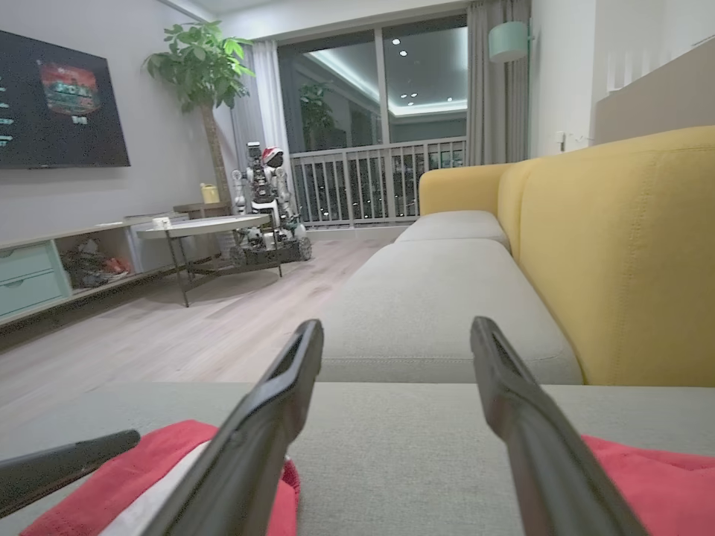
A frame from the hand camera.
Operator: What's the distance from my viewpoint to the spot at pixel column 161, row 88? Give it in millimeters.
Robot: Approx. 3258 mm.
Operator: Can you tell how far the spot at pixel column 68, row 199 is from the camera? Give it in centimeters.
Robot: Approx. 248.2 cm.
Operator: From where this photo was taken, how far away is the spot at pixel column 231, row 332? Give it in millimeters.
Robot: Approx. 1806 mm.
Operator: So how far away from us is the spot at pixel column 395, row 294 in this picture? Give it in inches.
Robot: Approx. 34.4 in.
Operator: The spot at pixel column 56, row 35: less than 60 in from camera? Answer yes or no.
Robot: No.
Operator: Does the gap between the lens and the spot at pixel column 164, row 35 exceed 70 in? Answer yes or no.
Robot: Yes.
